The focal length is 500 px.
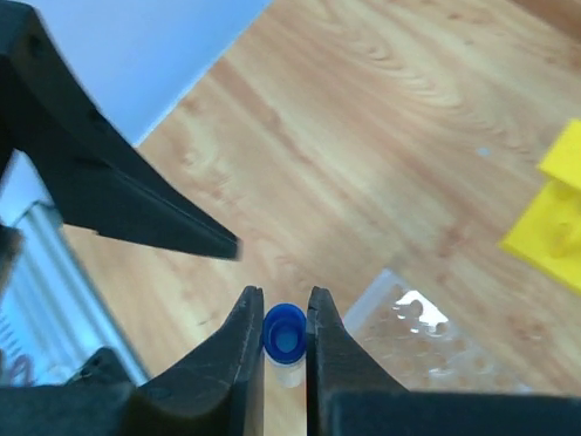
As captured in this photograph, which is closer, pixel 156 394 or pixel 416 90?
pixel 156 394

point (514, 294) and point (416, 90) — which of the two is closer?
point (514, 294)

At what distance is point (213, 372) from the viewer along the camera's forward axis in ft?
0.274

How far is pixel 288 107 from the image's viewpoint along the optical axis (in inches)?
19.75

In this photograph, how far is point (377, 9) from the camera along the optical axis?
0.492 metres

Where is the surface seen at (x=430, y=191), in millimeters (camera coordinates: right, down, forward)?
(119, -22, 421)

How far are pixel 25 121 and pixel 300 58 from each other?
38.5 cm

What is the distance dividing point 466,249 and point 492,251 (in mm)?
20

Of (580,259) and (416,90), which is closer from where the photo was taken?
(580,259)

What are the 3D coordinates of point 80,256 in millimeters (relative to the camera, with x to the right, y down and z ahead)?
(-228, 42, 555)

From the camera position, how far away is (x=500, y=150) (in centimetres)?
40.7

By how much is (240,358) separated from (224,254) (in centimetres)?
13.4

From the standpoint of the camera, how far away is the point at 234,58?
547mm

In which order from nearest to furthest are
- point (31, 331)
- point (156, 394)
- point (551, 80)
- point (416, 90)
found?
point (156, 394) < point (551, 80) < point (416, 90) < point (31, 331)

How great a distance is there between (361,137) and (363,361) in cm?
38.9

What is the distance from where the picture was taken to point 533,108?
1.332ft

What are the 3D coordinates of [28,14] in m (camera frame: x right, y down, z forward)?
(-0.074, -0.058, 0.147)

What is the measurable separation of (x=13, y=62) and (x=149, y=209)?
0.072 meters

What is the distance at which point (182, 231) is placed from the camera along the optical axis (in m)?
0.211

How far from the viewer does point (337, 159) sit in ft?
1.522

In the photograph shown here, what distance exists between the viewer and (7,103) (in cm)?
15.7

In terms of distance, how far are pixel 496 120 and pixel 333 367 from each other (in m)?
0.385

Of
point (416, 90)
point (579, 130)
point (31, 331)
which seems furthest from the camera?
point (31, 331)
